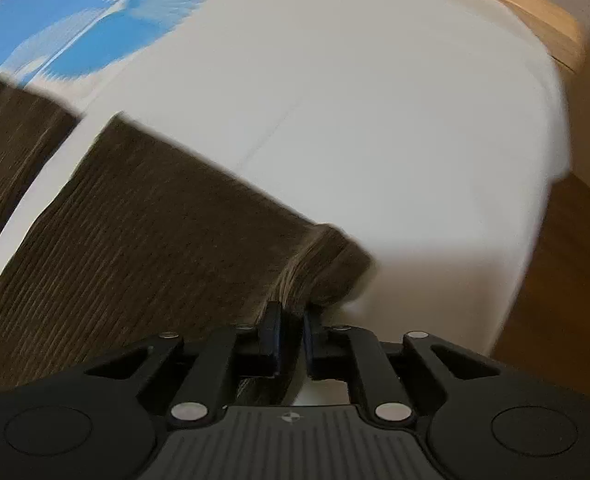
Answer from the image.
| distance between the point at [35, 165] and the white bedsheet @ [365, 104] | 28 cm |
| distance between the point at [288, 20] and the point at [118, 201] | 22 cm |
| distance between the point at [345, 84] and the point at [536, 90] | 17 cm |
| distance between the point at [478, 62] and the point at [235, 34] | 21 cm |
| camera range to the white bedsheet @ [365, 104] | 23 cm |
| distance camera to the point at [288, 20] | 27 cm |
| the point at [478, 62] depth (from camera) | 23 cm |
